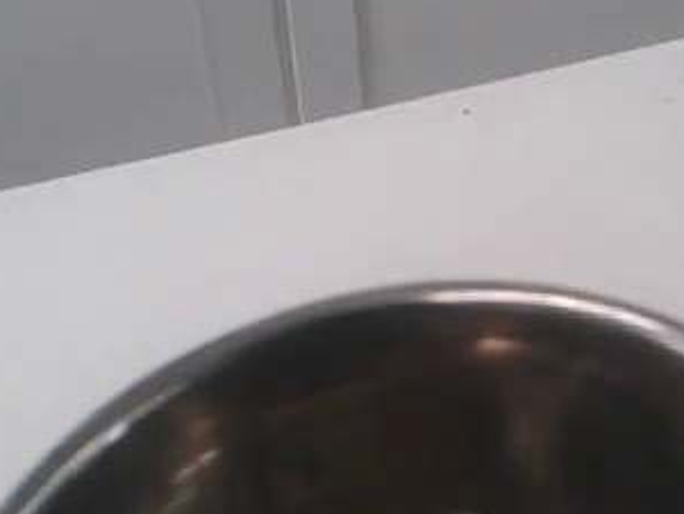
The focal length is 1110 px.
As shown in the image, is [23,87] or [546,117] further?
[23,87]

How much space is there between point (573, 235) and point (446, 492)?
0.289 m

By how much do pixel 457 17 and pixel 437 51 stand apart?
0.111 feet

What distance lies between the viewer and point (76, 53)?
0.850 meters

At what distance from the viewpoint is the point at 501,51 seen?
957 millimetres

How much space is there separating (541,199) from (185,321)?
0.133 meters

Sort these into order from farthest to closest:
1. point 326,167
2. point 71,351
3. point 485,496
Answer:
point 326,167 → point 71,351 → point 485,496

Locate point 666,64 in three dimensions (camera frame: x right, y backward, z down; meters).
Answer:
(0.135, -0.456, -0.080)

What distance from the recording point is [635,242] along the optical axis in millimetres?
377

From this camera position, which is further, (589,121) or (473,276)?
(589,121)

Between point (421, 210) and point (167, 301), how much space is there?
9.4cm

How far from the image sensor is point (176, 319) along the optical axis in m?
0.369

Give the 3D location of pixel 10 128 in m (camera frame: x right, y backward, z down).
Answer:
(-0.245, -0.872, -0.095)

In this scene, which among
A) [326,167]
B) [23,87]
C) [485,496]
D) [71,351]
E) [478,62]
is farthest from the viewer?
[478,62]

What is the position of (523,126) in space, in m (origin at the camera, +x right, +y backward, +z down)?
(0.071, -0.434, -0.051)

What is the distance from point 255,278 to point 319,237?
2.9 centimetres

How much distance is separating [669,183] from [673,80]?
0.068 m

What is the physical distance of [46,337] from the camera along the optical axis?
368 millimetres

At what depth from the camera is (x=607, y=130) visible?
1.399 feet

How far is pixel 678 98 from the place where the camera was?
0.438 meters

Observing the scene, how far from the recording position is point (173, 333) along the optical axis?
1.195ft

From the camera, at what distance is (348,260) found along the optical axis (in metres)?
0.383

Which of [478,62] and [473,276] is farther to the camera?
[478,62]
